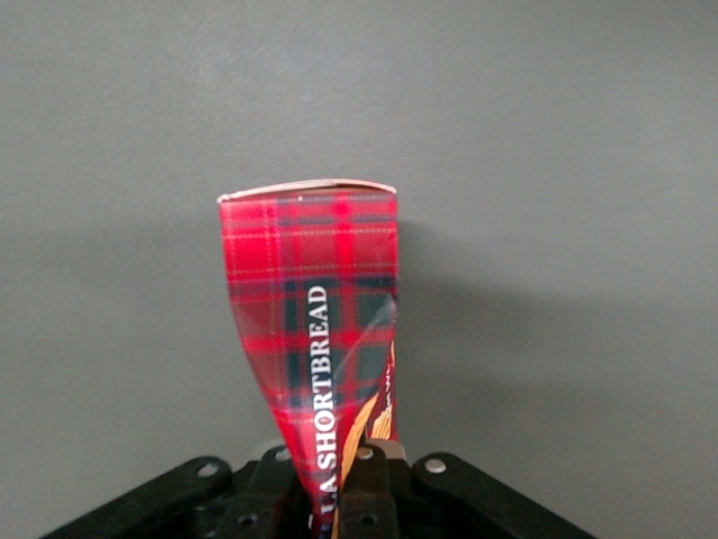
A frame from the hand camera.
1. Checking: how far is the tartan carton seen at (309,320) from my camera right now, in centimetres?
10.1
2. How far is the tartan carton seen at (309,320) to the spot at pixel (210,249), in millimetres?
183
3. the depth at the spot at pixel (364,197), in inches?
4.0
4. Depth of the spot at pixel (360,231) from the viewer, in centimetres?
10.3
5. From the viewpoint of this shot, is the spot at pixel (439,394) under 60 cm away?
yes
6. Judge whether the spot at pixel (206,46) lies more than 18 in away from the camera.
no
